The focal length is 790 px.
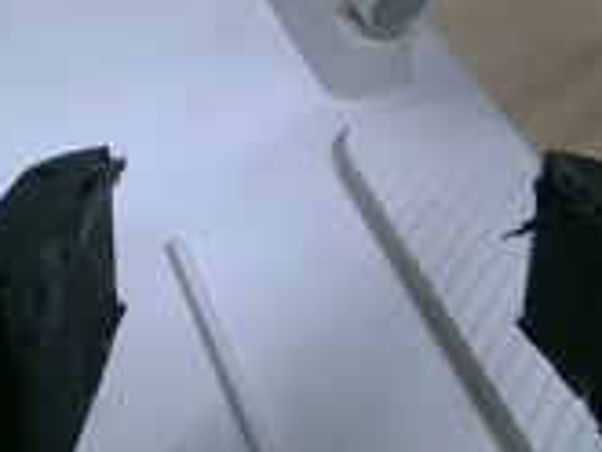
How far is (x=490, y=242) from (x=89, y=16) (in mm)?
105

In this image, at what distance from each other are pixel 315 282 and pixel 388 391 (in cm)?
2.5

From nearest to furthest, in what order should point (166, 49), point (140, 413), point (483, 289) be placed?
point (140, 413), point (483, 289), point (166, 49)

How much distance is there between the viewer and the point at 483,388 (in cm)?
15.2

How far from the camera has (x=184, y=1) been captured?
191 millimetres

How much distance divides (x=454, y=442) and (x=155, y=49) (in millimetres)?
106

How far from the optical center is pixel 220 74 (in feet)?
0.591

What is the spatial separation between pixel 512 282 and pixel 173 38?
0.094 m

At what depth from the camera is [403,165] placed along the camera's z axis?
0.174 metres

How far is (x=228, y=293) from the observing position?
0.154 meters

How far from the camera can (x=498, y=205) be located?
0.573 ft

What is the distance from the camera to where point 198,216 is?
0.526 ft

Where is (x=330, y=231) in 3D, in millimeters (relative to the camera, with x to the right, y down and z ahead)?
(6, 1, 165)

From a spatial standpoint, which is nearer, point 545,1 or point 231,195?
point 231,195

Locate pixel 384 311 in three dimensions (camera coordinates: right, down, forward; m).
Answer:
(0.016, 0.017, 0.159)

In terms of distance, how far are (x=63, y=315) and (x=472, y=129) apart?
129 millimetres

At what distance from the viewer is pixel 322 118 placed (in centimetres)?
18.1

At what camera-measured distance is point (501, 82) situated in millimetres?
218

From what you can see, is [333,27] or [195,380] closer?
[195,380]

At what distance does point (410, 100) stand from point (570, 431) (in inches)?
3.24

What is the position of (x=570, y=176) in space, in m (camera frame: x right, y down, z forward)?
(0.031, -0.006, 0.094)

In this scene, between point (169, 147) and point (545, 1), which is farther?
point (545, 1)

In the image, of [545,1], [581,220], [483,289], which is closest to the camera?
[581,220]
